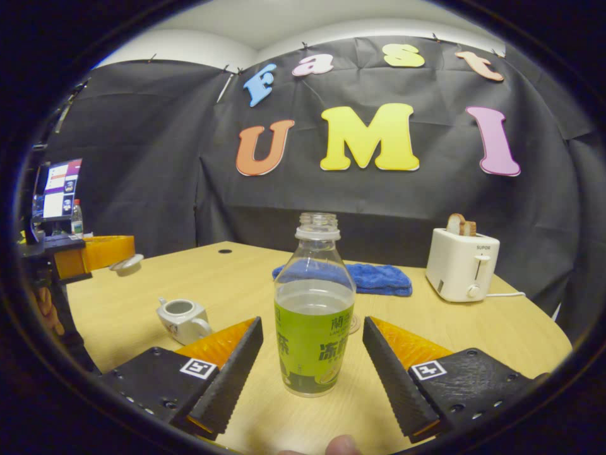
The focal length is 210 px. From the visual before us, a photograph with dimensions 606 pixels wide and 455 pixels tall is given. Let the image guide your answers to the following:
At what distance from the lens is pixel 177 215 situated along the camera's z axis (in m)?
1.013

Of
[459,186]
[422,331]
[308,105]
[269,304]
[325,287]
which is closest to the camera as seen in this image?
[325,287]

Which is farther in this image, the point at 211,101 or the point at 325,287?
the point at 211,101

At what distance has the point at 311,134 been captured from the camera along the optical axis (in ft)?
2.466

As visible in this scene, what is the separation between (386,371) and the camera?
7.5 cm

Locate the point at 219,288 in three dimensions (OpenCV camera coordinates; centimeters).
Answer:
(-19.1, 15.5, 41.3)

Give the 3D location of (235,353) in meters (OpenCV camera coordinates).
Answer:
(-0.038, 0.078, 0.086)

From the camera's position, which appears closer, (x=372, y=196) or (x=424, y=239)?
(x=424, y=239)

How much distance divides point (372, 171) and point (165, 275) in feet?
2.433

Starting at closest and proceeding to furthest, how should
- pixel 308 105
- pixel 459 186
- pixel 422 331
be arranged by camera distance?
pixel 422 331
pixel 459 186
pixel 308 105

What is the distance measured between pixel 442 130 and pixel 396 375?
75.3 cm

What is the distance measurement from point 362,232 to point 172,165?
43.61 inches

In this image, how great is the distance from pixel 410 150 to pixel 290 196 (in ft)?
1.610

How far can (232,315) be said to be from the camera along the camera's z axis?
30.0 cm

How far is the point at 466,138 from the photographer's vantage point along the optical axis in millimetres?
435

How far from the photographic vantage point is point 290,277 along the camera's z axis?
12.7 centimetres

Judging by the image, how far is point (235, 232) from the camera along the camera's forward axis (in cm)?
94.6

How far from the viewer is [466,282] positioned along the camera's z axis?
29.6cm

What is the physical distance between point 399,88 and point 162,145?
1247 millimetres

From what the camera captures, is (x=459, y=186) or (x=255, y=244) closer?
(x=459, y=186)

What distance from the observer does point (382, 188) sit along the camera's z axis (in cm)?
61.3

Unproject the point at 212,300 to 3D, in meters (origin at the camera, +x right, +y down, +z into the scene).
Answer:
(-0.183, 0.163, 0.350)

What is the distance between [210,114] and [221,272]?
1.322 meters
